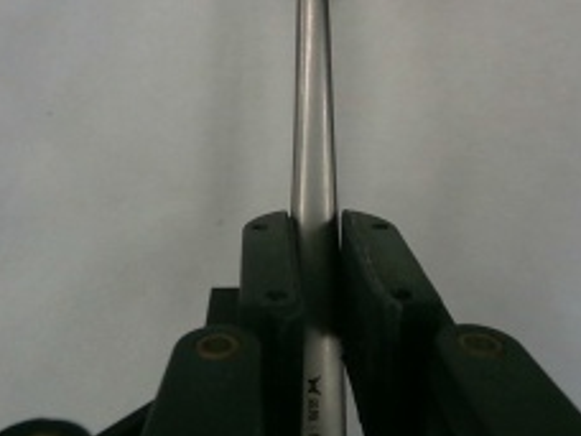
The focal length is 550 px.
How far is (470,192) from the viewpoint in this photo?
0.14 m

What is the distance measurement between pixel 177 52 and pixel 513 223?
91 mm

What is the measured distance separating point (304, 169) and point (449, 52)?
6.1cm

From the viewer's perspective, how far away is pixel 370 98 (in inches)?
5.25

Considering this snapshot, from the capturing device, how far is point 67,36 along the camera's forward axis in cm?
12.8

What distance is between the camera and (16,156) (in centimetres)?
12.6

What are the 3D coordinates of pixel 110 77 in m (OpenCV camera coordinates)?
(-0.043, -0.033, 0.128)

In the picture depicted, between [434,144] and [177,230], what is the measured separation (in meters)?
0.07

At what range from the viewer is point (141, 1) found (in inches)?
5.10

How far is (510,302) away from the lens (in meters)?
0.14

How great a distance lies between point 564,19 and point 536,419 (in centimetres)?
12.0

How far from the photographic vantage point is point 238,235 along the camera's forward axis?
13.0cm

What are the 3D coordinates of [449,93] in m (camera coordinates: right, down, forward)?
(0.038, -0.030, 0.135)

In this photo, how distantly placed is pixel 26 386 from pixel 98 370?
0.02 meters

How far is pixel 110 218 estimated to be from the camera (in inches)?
5.02

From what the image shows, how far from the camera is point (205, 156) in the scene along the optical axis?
0.13 metres

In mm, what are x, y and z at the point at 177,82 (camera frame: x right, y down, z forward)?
(-27, -32, 130)

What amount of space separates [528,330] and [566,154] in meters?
0.04
